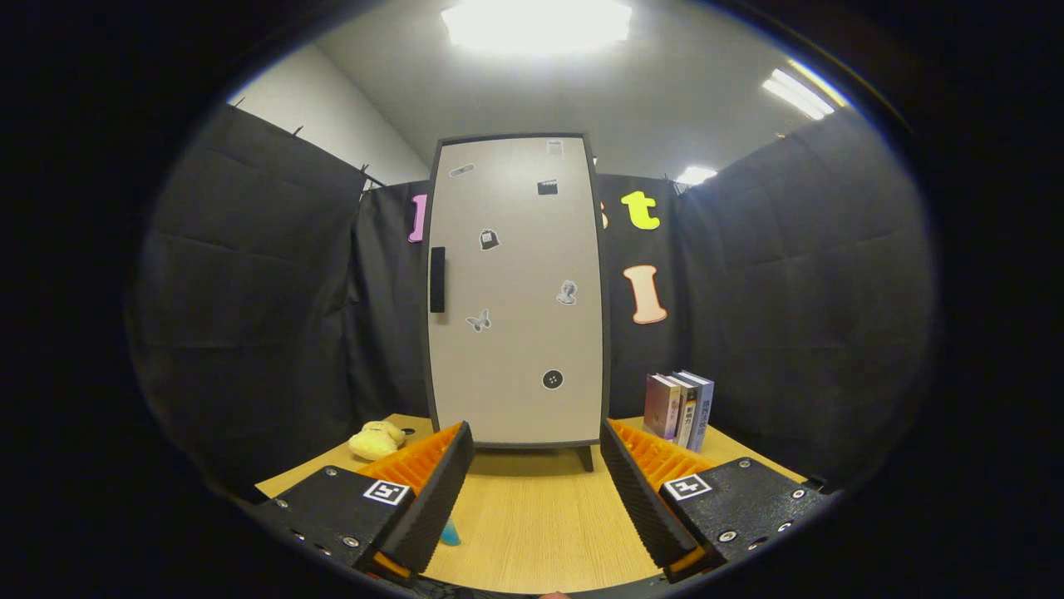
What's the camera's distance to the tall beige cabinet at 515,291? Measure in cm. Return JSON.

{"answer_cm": 50.9}

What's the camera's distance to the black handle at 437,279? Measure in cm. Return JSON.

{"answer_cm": 49.4}

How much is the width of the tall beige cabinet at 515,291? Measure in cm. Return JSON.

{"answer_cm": 33.3}

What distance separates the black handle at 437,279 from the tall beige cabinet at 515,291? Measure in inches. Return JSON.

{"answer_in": 6.0}

